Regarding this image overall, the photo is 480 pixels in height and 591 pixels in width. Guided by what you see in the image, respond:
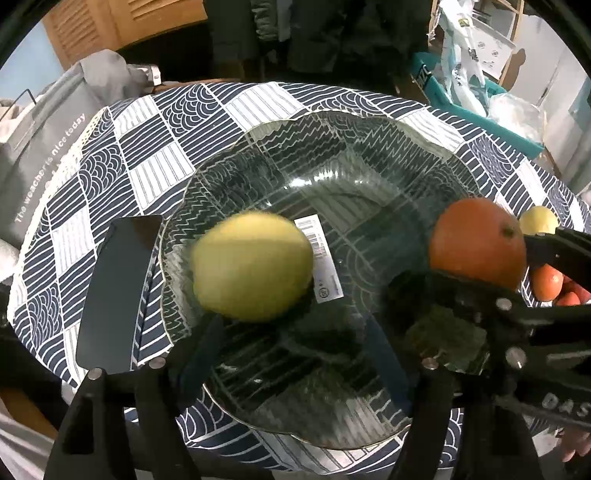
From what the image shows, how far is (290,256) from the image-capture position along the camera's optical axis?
0.429 feet

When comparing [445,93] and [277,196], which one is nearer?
[277,196]

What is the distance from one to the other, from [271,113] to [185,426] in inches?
12.28

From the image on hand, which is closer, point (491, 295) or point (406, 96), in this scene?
point (491, 295)

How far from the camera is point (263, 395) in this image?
13.4 centimetres

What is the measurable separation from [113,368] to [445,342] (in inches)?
10.32

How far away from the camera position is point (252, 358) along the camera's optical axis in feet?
0.491

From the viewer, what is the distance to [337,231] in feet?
0.649

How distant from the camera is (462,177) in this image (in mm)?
152

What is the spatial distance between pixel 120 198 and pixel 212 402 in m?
0.239

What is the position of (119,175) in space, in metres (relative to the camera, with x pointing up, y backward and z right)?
(0.085, -0.233, -0.223)

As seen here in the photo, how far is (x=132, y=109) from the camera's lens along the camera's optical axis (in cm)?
26.6

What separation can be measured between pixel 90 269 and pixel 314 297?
235 millimetres

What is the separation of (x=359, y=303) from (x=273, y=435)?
0.374 feet

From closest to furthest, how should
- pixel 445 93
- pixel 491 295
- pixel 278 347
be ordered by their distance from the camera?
pixel 491 295, pixel 278 347, pixel 445 93

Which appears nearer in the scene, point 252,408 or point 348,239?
point 252,408

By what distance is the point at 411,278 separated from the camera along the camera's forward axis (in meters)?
0.172

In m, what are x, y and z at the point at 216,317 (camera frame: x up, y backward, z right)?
(-0.035, -0.100, -0.036)

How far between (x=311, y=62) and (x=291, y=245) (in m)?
0.436

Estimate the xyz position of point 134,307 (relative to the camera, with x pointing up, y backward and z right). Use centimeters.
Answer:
(-5.4, -15.8, -13.4)

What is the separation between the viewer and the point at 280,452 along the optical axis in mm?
108

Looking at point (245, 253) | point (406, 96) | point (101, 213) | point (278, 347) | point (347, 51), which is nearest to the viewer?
point (245, 253)

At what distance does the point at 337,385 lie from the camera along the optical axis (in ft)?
0.458
